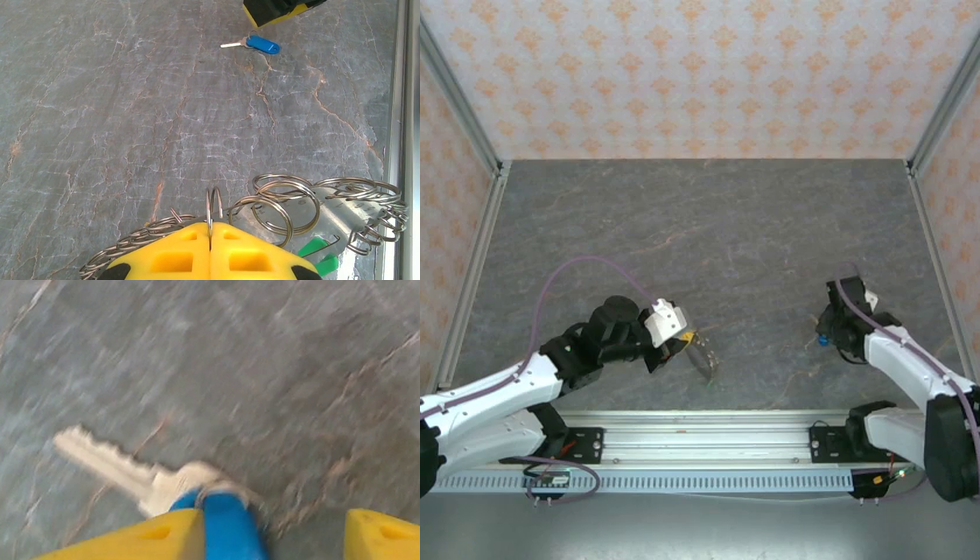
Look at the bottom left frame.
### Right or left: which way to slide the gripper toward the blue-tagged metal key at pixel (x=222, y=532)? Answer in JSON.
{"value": "left"}

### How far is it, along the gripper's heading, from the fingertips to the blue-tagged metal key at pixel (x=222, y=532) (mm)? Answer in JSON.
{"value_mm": 11}

